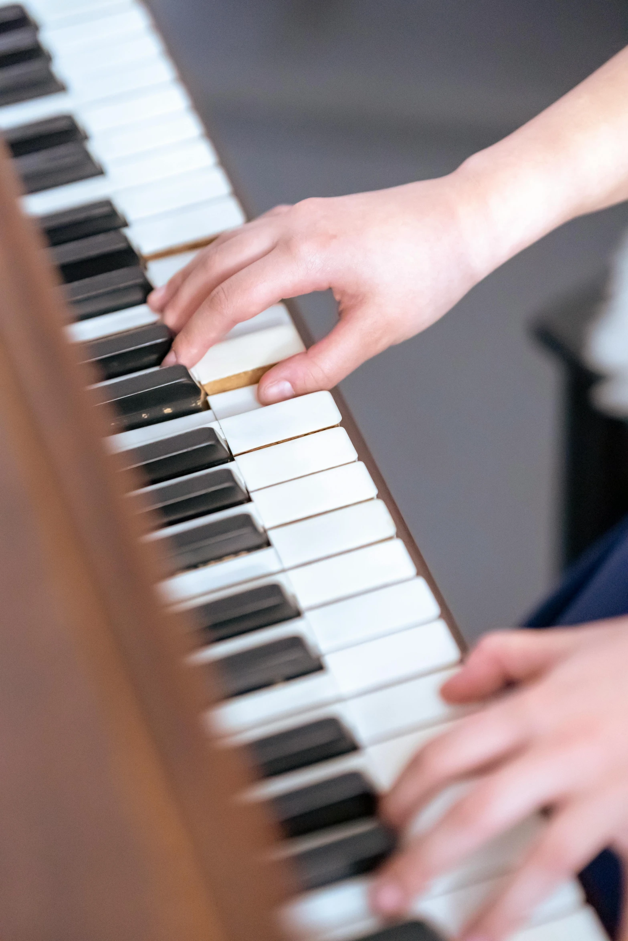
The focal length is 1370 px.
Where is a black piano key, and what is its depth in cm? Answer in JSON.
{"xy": [178, 455], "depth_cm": 60.8}
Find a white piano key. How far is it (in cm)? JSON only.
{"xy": [349, 711], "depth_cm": 55.0}
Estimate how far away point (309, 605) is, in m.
0.57
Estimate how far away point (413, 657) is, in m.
0.56
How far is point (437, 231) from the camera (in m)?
0.69
